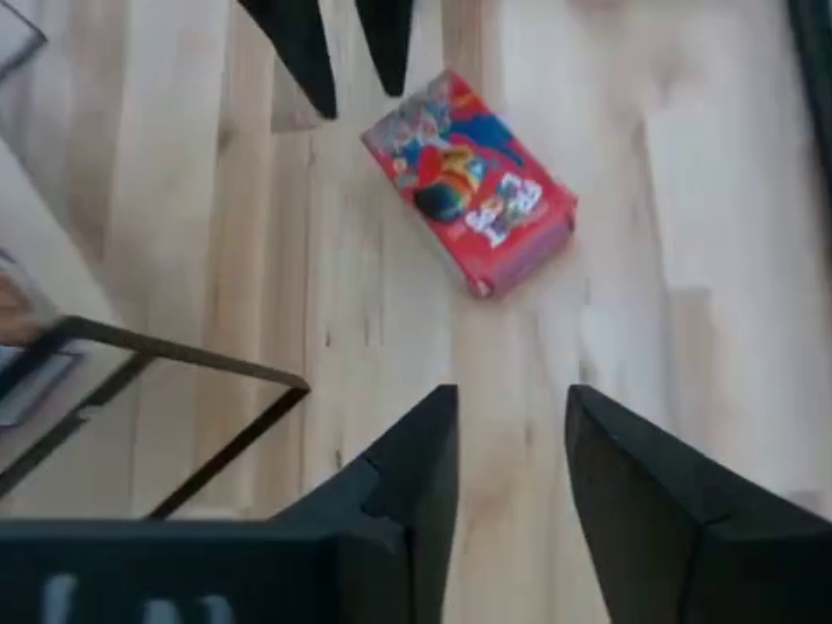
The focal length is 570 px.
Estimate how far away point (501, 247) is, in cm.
30.9
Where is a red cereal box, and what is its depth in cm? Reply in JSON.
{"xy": [498, 210], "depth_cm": 31.4}
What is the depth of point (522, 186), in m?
0.315
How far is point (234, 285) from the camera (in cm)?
38.9
